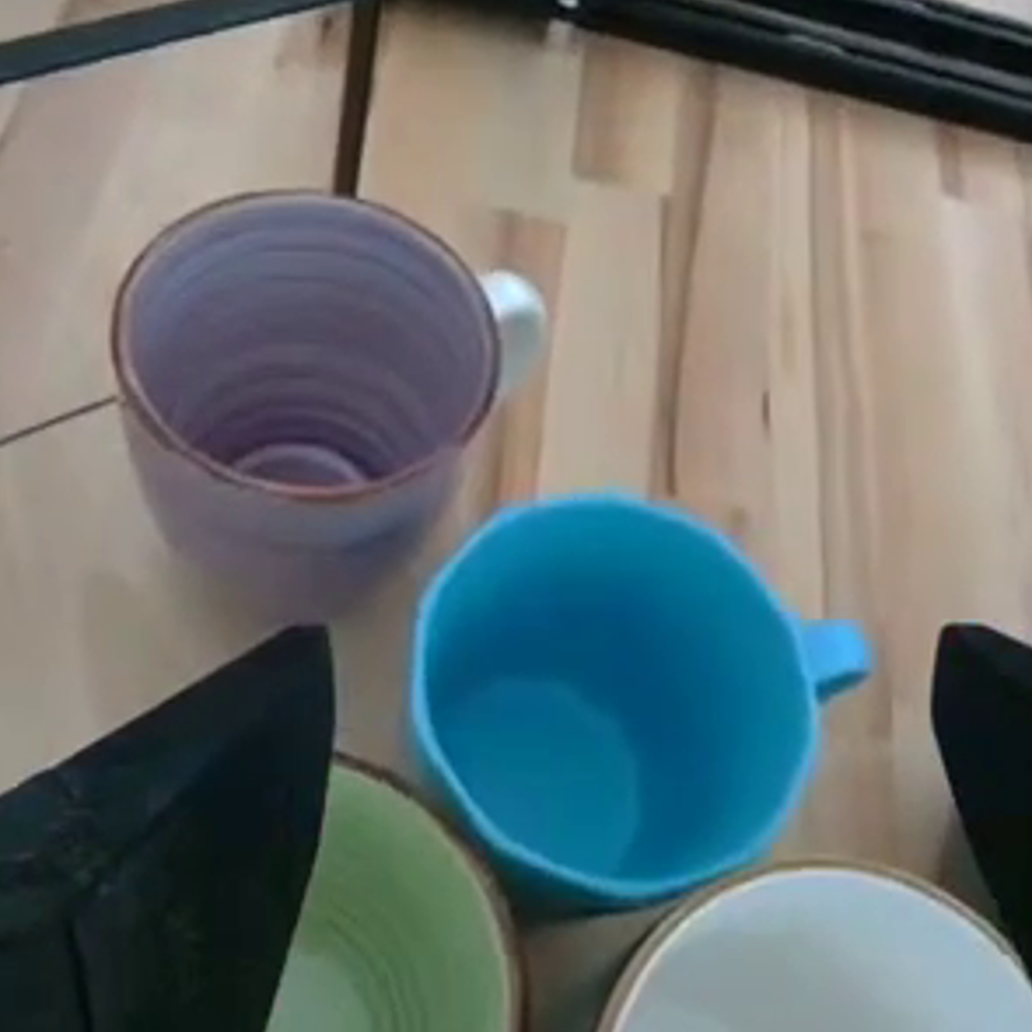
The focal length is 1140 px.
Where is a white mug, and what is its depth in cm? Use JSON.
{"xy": [834, 991], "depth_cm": 20.3}
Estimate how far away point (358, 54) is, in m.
0.518
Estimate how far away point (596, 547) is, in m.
0.275
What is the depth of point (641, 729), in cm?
31.8
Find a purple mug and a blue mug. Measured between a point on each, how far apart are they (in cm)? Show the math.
Purple mug: pixel (306, 379), depth ≈ 32.7 cm
Blue mug: pixel (603, 694), depth ≈ 32.4 cm
Difference across the image ≈ 12.4 cm
Depth difference = 32.7 − 32.4 = 0.3 cm
Distance = √(difference across the image² + depth difference²) = √(12.4² + 0.3²) = 12.4 cm
